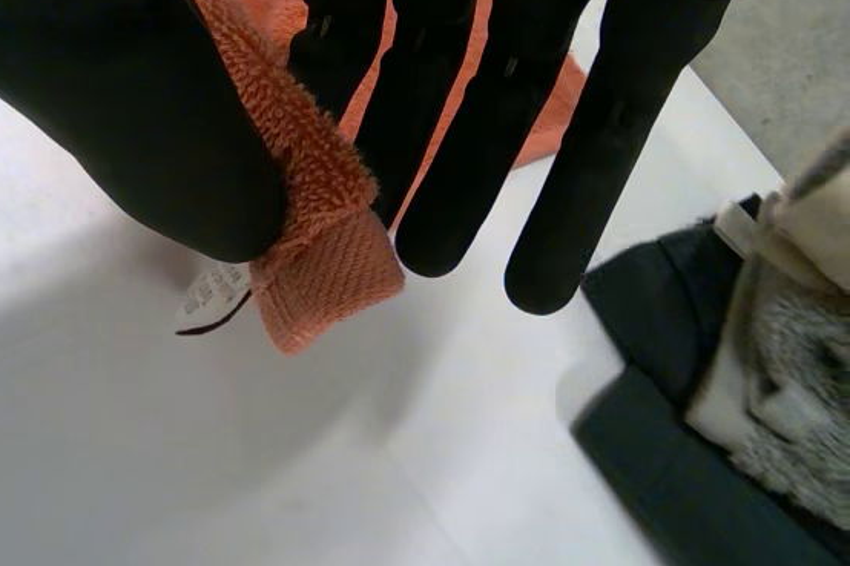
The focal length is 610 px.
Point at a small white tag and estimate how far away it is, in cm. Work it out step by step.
Pixel: (217, 293)
Edges: (193, 280), (229, 316)
Apparent span = √((229 - 193)² + (316 - 280)²) = 51 px
True span ≈ 1.5 cm
Depth = focal length · true span / apparent span = 610 · 1.5 / 51 = 17.9 cm
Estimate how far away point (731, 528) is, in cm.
20.6
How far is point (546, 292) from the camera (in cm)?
11.7
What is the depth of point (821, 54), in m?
0.495
